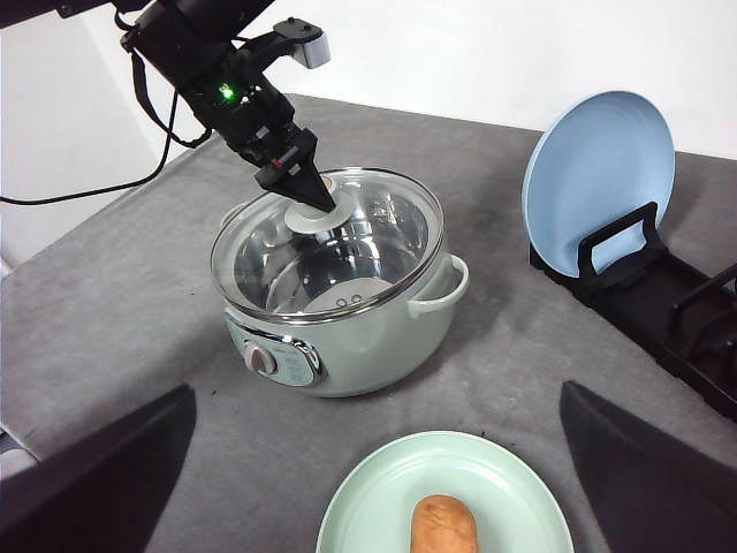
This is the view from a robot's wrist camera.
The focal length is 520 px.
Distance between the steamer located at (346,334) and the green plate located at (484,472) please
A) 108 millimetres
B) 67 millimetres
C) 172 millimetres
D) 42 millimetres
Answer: C)
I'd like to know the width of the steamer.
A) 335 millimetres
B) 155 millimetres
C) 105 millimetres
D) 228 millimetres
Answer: D)
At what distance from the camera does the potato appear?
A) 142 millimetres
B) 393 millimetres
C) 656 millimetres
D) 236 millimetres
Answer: B)
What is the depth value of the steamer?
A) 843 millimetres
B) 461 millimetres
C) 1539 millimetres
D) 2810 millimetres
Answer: B)
